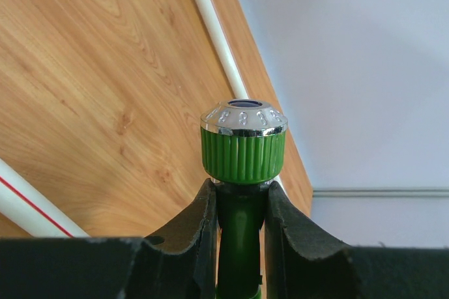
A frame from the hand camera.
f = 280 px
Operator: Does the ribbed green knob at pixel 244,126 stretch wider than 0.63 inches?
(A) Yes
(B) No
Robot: A
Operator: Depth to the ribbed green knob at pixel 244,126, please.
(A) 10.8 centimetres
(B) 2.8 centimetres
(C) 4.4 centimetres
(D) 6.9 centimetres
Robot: A
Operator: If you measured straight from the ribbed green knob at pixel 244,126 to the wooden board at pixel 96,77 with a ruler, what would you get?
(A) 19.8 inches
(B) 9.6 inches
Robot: B
